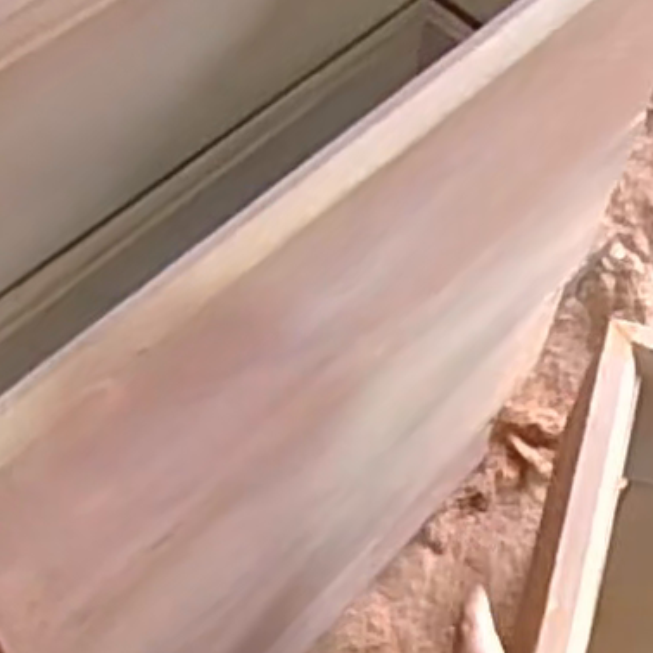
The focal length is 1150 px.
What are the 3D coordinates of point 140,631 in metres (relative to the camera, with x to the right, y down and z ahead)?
(-0.078, 0.129, 0.473)

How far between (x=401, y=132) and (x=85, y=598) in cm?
20.0

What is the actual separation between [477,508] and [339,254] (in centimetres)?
50.0

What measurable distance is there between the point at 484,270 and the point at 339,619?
35.7 cm

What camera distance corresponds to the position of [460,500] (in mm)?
857

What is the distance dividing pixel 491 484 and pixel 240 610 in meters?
0.344

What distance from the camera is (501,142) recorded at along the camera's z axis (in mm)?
447

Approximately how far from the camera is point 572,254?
622mm

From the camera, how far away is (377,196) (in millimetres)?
390

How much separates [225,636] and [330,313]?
22.6 centimetres

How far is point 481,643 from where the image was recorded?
0.511m

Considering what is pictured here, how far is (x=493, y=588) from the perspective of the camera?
82.8cm

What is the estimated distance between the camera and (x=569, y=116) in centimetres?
49.6

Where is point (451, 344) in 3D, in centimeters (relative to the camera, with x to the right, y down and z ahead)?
(6.3, 1.0, 57.3)

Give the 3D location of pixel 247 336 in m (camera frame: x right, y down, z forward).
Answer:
(-0.026, 0.004, 0.382)

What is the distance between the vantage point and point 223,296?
1.166 feet

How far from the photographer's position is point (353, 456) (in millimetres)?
568
